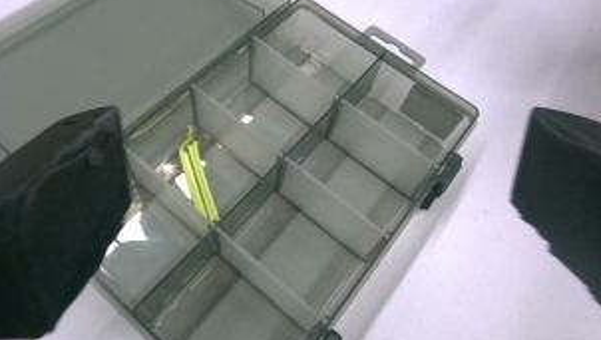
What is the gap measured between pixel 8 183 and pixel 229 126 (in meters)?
0.166

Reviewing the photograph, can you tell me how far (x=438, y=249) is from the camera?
0.805ft

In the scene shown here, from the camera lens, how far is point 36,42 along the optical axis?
26.2 cm

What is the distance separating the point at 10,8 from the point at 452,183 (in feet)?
1.022

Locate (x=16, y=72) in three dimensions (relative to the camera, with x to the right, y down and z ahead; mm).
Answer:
(-172, -59, 251)

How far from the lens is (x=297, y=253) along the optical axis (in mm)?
232

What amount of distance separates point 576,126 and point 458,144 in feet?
0.505

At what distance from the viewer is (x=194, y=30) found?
284mm

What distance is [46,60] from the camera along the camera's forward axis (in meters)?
0.258

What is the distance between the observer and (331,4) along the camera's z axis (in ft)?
1.053

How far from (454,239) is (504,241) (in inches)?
1.19

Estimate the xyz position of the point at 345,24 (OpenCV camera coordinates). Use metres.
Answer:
(0.027, -0.088, 0.256)

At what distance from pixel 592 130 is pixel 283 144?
194mm

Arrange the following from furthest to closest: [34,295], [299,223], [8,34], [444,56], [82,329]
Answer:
[444,56] → [8,34] → [299,223] → [82,329] → [34,295]

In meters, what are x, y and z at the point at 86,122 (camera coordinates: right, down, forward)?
(-0.041, -0.009, 0.081)

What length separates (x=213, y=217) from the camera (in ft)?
0.755

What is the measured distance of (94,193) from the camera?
7.7 cm

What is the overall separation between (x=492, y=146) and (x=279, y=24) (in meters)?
0.158

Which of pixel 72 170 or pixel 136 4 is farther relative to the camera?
pixel 136 4

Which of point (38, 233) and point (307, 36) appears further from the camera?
point (307, 36)

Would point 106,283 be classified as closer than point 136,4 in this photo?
Yes

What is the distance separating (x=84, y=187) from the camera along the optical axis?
7.4 centimetres

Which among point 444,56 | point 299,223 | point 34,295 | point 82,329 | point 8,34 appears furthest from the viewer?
point 444,56
